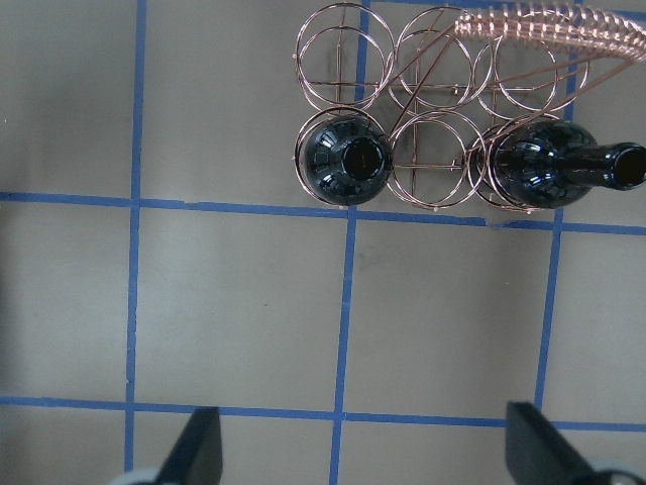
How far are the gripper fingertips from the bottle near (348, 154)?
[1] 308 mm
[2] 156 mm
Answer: 2
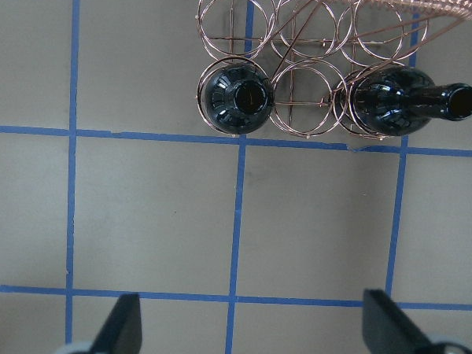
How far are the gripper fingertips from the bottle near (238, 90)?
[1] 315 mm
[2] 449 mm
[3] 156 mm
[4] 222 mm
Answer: 3
